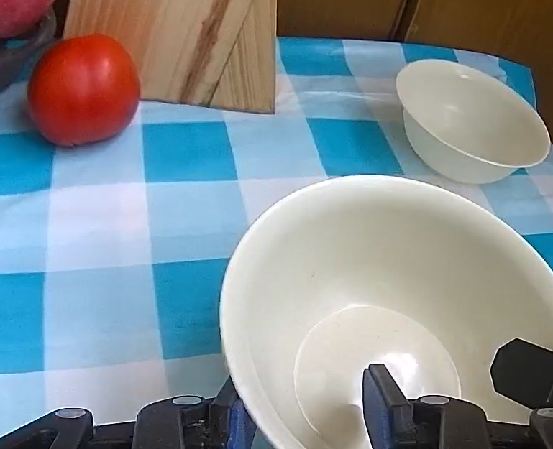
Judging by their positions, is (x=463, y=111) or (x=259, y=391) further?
(x=463, y=111)

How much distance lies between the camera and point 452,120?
0.37m

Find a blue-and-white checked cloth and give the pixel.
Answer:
(67, 213)

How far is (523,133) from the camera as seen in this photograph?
35.4 centimetres

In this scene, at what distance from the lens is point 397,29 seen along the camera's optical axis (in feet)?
1.48

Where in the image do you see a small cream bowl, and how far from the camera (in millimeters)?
(474, 123), 374 millimeters

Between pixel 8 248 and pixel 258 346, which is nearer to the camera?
pixel 258 346

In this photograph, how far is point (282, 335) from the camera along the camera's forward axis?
0.530 ft

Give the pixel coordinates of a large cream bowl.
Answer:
(391, 263)

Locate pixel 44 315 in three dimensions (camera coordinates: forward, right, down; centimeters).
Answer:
(23.9, -11.2, 4.2)

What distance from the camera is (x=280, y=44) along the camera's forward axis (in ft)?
1.39

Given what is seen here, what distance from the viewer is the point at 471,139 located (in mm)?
373

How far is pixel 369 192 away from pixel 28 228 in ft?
0.63

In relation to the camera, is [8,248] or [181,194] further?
[181,194]

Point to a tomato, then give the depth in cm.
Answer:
(83, 90), 28.1 cm

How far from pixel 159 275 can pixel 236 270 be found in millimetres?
133

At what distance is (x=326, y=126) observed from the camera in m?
0.37

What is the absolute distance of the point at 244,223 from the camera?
297 millimetres

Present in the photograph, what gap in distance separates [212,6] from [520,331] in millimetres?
249

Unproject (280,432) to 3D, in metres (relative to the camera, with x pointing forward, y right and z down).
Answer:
(0.117, 0.000, 0.048)

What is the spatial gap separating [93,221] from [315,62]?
0.23 m
